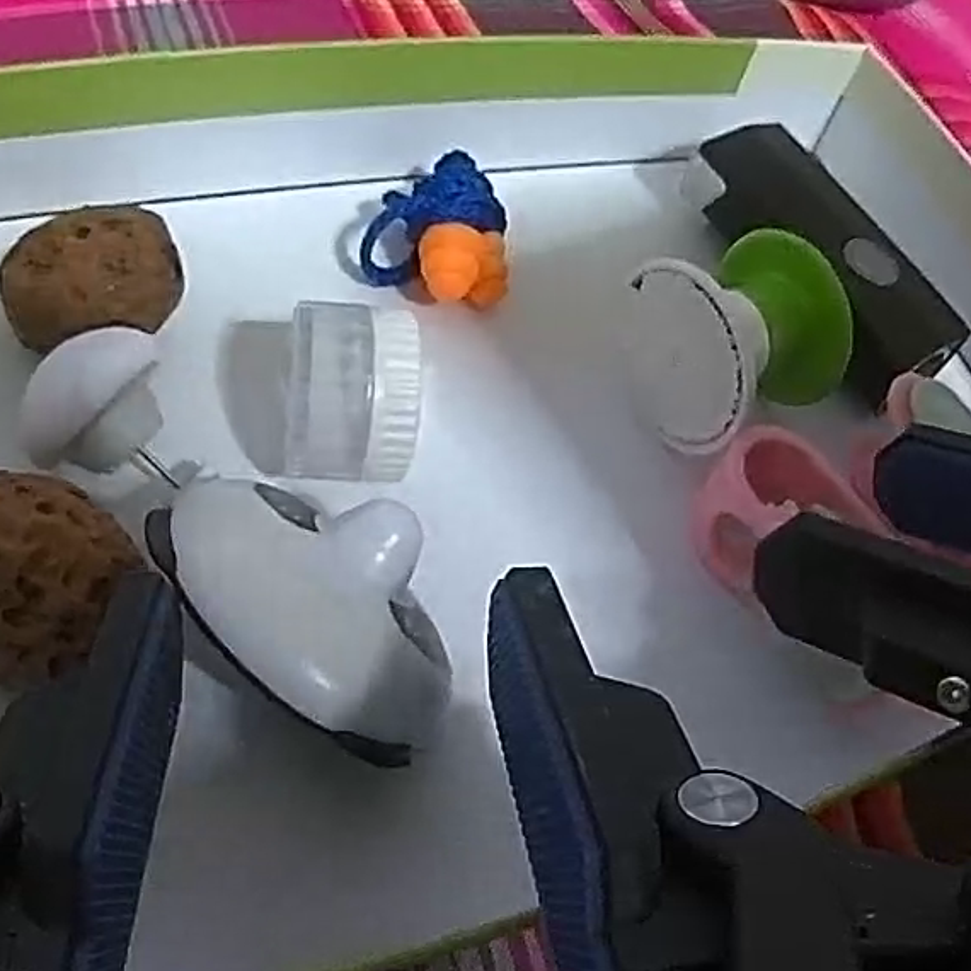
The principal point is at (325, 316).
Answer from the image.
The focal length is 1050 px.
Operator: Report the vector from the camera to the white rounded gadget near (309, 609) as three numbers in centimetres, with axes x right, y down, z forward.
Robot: (-0.3, 3.2, 11.9)
